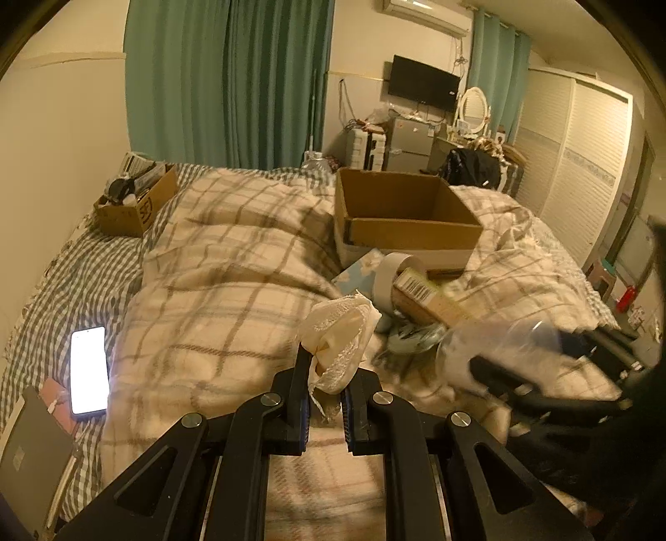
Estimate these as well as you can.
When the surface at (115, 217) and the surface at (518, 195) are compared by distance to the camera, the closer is the surface at (115, 217).
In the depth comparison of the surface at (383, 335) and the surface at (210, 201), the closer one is the surface at (383, 335).
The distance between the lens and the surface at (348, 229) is 33 centimeters.
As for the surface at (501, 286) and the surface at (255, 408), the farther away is the surface at (501, 286).
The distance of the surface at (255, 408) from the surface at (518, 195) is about 322 centimeters.
